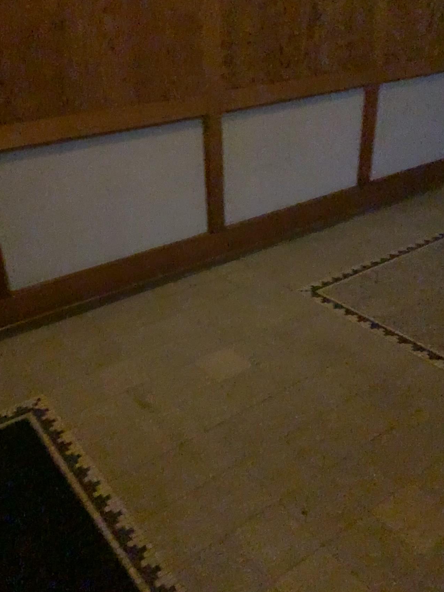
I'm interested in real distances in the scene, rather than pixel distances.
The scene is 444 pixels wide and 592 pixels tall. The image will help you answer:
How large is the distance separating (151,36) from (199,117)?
48 cm

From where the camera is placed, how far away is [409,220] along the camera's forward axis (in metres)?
3.85

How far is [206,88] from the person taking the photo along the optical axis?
9.39 ft

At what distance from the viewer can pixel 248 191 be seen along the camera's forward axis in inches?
131

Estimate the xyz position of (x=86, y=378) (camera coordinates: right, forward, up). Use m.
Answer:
(-0.58, 2.41, -0.35)

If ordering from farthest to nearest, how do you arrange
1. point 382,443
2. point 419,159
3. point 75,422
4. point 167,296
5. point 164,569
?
point 419,159 → point 167,296 → point 75,422 → point 382,443 → point 164,569

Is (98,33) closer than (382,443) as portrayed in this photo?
No

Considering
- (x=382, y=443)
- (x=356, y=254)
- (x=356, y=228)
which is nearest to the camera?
(x=382, y=443)

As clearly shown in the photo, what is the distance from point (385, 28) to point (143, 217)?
1946mm

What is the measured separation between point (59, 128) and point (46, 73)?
239 mm

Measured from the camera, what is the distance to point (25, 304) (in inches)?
108

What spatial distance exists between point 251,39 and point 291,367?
1.72 meters

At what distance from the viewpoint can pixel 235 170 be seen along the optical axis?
322cm

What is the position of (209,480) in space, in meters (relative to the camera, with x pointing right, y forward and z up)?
(-0.04, 1.90, -0.62)

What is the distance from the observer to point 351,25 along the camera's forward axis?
129 inches

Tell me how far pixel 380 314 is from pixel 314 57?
154 cm

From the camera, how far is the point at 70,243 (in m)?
2.77

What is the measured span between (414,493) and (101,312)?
5.66 feet

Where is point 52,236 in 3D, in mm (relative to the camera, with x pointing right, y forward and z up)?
(-823, 2702, 290)

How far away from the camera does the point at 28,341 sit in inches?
106

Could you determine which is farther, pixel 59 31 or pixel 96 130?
pixel 96 130

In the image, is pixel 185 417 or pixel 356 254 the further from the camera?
pixel 356 254

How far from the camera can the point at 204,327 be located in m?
2.74
